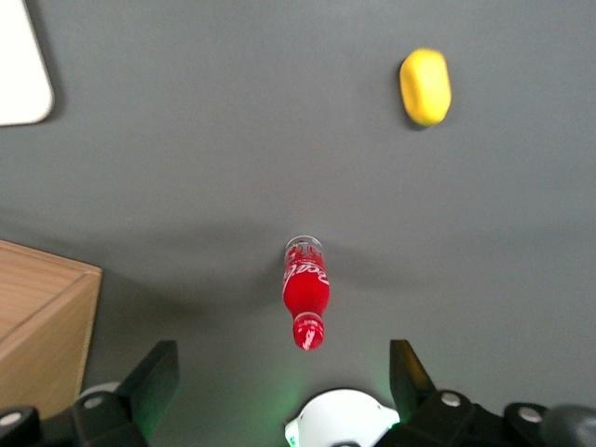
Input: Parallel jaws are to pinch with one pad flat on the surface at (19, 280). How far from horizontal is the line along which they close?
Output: 4°
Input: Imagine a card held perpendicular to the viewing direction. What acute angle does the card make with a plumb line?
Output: 71°
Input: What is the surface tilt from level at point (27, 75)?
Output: 1°
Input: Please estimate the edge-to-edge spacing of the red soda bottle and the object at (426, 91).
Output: 18.6 cm
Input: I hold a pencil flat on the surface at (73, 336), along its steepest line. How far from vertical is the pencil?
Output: 4°
